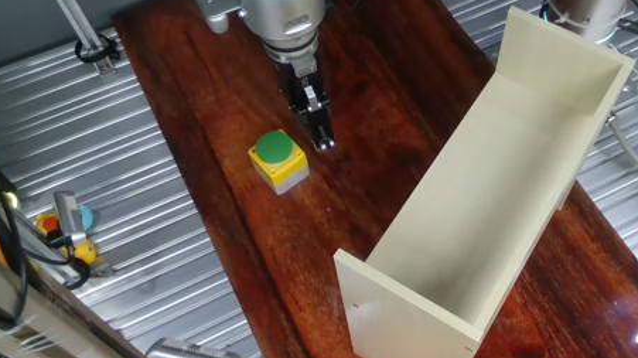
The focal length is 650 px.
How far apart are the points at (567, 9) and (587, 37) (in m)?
0.064
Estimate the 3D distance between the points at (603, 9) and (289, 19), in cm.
52.7
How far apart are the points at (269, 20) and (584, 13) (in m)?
0.530
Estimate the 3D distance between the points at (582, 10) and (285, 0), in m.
0.518
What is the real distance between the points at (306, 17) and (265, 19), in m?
0.045
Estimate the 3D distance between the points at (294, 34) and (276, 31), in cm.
2.1
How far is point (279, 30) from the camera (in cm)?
72.5
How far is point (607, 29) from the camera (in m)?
1.054
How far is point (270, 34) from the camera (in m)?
0.731
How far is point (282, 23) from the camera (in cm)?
71.5
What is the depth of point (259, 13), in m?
0.703
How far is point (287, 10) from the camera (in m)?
0.700
